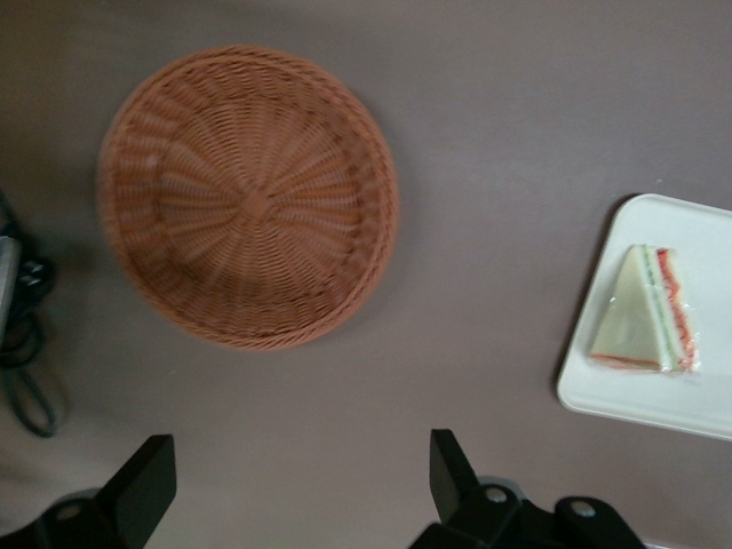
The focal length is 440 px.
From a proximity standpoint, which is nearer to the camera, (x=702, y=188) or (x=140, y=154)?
(x=140, y=154)

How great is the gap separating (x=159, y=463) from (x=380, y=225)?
0.339m

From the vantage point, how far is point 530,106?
0.461 meters

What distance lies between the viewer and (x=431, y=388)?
1.773 ft

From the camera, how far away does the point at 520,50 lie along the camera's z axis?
0.448 meters

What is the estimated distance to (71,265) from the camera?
50.3 cm

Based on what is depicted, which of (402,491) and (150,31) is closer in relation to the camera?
(150,31)

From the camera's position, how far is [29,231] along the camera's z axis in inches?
19.39

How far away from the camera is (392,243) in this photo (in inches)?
17.45

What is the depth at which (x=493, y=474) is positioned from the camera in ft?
1.872

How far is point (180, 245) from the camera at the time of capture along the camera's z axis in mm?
487

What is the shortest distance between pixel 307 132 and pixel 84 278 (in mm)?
307

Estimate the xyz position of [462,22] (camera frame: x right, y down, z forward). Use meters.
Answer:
(0.094, -0.259, 0.442)

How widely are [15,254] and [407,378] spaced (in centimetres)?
43.4

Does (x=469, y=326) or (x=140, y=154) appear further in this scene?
(x=469, y=326)

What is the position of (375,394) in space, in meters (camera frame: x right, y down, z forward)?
(0.008, 0.139, 0.542)

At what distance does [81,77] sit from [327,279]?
32.8 centimetres
